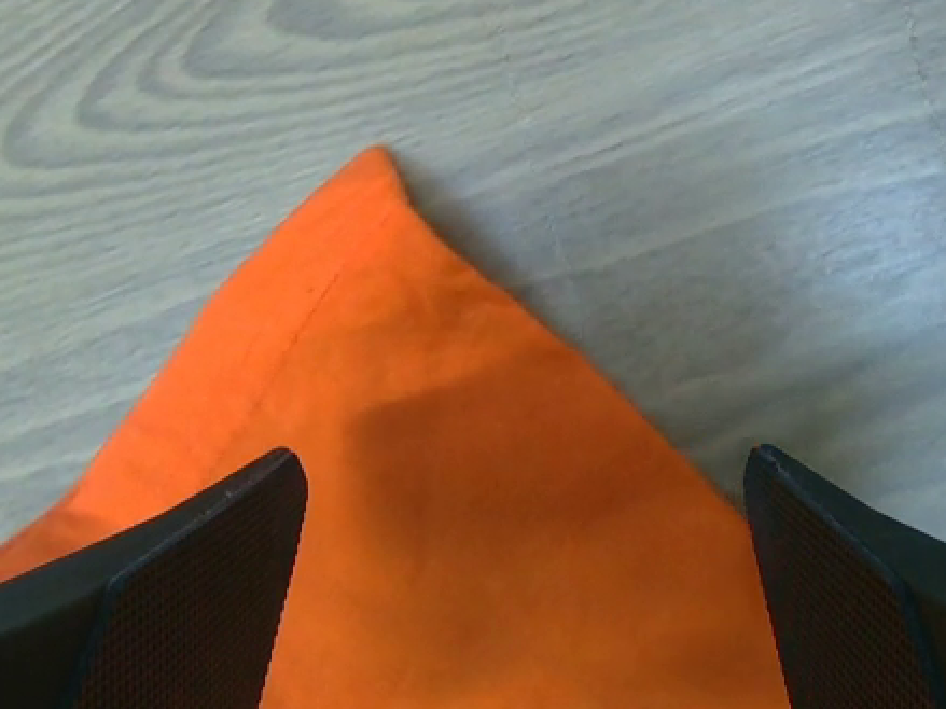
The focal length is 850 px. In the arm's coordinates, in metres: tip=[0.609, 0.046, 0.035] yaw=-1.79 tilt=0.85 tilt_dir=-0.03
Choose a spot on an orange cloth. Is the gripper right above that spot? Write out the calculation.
Orange cloth: pixel (526, 673)
Spot straight below the gripper: (530, 459)
Gap right in the image ≈ -0.001 m
Gap up in the image ≈ -0.041 m
Image right, in the arm's axes = (cos(yaw), sin(yaw)) = (cos(-1.79), sin(-1.79)) = (-0.217, -0.976)
Image up, in the arm's axes = (-sin(yaw), cos(yaw)) = (0.976, -0.217)
Move = gap right × image right + gap up × image up = -0.001 × (-0.217, -0.976) + (-0.041) × (0.976, -0.217) = (-0.040, 0.010) m
Goal = tip + move = (0.609, 0.046) + (-0.040, 0.010) = (0.569, 0.056) m
Distance to move = √((-0.040)² + 0.010²) = 0.041 m
Lined up (within 0.02 m)? 0.041 ≥ 0.02, so no
